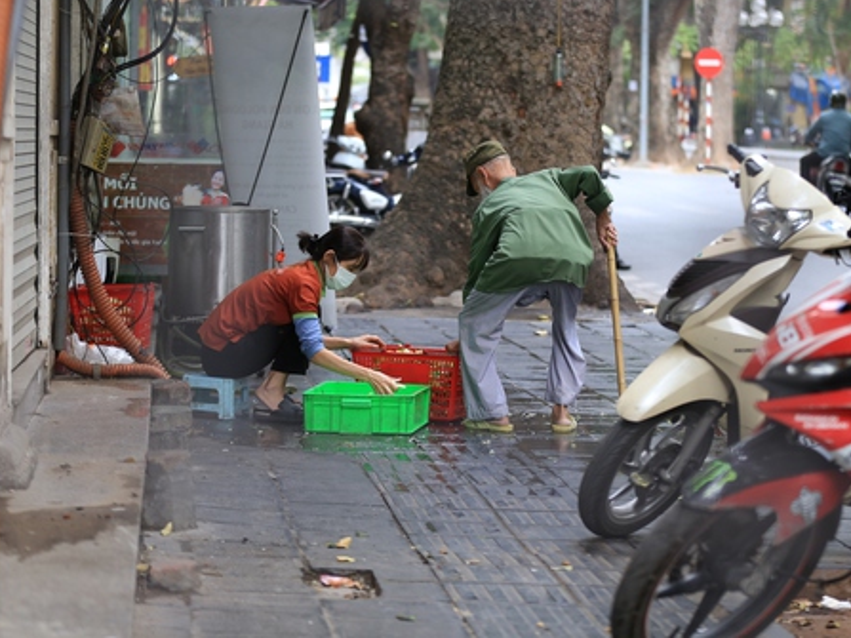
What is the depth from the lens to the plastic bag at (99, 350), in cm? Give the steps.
Opposite edges: (66, 338), (134, 361)
True span across the view ~ 34.6 cm
Span in pixels = sqrt((134 - 66)**2 + (361 - 338)**2) = 72 px
Focal length ~ 1710 px
Depth = focal length * true span / span in pixels = 1710 * 34.6 / 72 = 821.8 cm
